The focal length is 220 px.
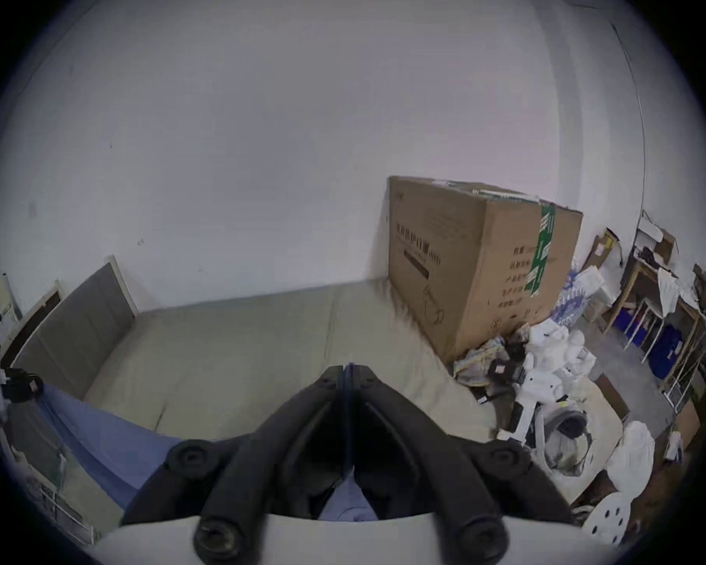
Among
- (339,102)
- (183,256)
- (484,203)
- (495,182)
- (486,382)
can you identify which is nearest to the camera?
(484,203)

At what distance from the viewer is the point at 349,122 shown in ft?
2.451

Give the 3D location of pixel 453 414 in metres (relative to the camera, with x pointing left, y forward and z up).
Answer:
(-0.265, 0.473, -0.346)

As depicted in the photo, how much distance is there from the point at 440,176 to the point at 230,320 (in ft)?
3.824

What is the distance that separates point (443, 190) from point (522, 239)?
0.247m

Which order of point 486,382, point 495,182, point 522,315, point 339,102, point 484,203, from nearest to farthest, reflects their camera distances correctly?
point 484,203 → point 486,382 → point 522,315 → point 339,102 → point 495,182

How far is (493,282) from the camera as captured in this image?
49.1 cm

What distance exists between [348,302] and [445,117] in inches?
38.68

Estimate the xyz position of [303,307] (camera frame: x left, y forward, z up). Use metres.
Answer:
(0.214, 0.923, -0.107)

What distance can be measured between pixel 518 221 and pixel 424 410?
1.734 feet

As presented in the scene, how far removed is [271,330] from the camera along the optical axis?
79.6 centimetres

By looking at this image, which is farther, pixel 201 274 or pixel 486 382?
pixel 201 274

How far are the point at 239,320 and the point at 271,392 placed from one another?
16.42 inches

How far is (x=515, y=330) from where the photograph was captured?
61.4 centimetres

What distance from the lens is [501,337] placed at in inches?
23.08

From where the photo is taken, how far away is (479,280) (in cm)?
48.0

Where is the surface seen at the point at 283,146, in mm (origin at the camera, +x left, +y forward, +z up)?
(278, 746, 546)

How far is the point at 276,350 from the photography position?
0.704m

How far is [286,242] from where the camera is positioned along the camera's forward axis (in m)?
0.946

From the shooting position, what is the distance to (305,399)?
0.261 ft

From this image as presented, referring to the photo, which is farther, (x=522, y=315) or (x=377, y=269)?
(x=377, y=269)

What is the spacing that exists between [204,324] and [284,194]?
0.664 metres
